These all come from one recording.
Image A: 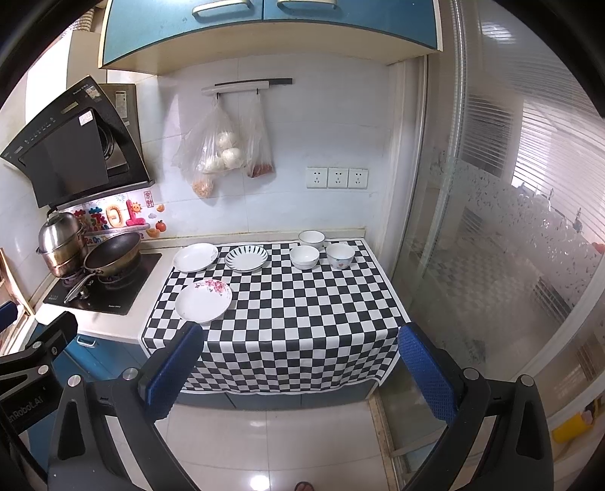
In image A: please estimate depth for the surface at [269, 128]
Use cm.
79.4 centimetres
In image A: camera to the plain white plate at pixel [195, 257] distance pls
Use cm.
94.4 centimetres
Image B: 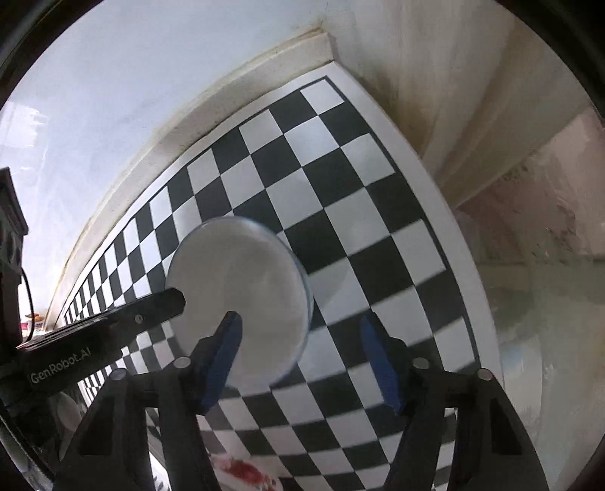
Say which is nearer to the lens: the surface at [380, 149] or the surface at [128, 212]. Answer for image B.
the surface at [380, 149]
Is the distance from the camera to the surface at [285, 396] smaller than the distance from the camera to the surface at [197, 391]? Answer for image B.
no
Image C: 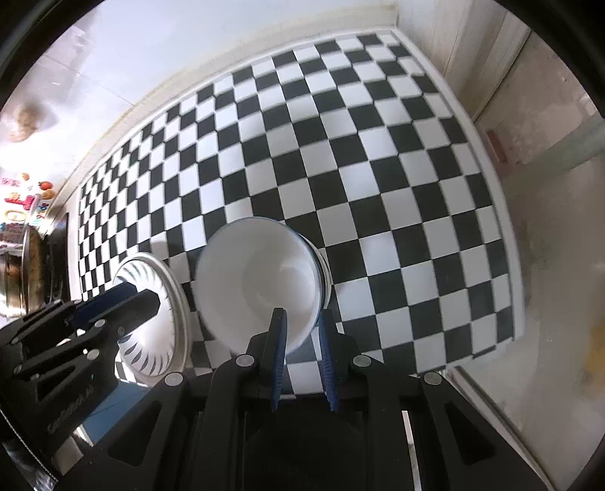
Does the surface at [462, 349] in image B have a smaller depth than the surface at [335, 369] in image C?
no
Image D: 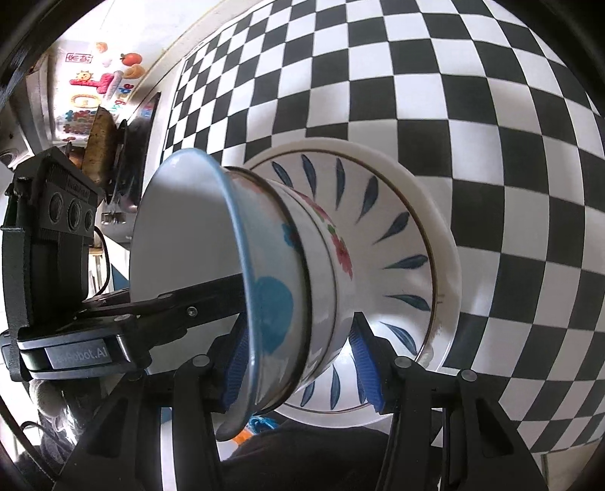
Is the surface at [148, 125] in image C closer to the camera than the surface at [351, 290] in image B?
no
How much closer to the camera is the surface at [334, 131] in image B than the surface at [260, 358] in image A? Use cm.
41.8 centimetres
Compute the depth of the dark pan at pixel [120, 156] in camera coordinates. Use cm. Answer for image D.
37.4 centimetres
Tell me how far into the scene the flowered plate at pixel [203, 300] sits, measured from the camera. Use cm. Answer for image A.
72.9 centimetres
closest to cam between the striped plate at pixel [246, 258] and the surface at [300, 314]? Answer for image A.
the surface at [300, 314]
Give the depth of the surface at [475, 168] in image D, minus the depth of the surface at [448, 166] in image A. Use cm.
-47.7 centimetres
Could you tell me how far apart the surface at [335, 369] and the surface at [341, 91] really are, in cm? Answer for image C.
33.6 centimetres
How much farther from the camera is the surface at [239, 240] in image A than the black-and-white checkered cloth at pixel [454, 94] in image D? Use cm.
93.7 centimetres
